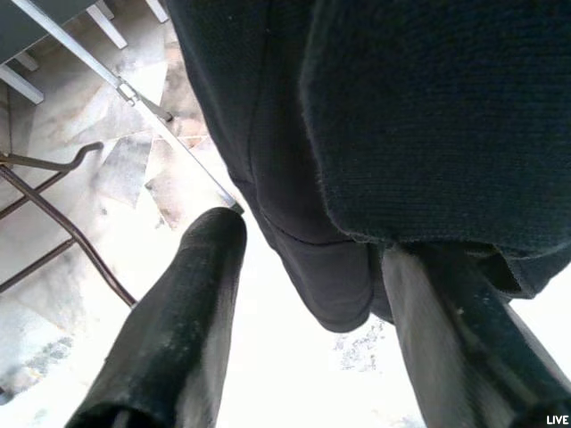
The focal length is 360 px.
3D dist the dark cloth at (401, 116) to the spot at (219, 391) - 6.5cm
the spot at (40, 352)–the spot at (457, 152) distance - 110.1cm
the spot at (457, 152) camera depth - 6.1cm
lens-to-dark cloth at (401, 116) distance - 6.1cm
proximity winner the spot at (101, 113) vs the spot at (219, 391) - The spot at (219, 391)
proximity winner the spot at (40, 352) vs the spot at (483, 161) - The spot at (483, 161)
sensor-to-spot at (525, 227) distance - 6.5cm
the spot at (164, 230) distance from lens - 89.6cm
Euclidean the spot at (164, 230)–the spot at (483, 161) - 90.0cm
